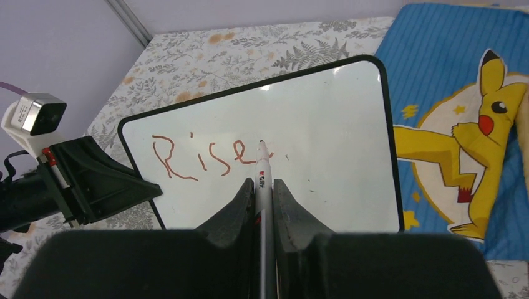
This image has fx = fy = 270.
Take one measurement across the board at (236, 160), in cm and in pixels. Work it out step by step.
Real size ≈ 29.4 cm
Edges: (137, 172), (393, 142)
Apparent size = sqrt((393 - 137)^2 + (172 - 142)^2) = 258 px
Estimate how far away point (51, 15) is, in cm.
60.4
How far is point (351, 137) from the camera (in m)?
0.27
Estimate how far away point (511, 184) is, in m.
0.30
